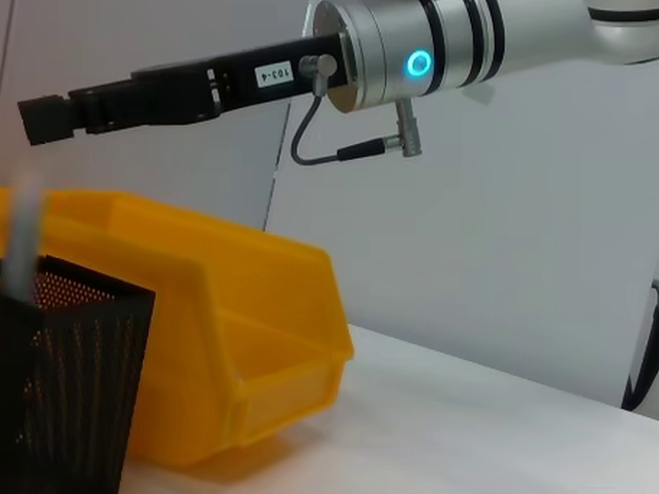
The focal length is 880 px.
Compare the depth of the pen holder near (23, 414) and the trash can near (254, 327); which is closer to the camera?
pen holder
How far is point (587, 167) from point (28, 285)? Report lengths in cm.
59.2
Estimate how far from the lens point (377, 434) is. Report lengths in cm.
62.2
Judging by depth only, is point (423, 270) nearer to the viewer than point (444, 478)?
no
What's the length of the vector from the trash can near (254, 327) to point (423, 270)? Report lengths in cm.
35.4
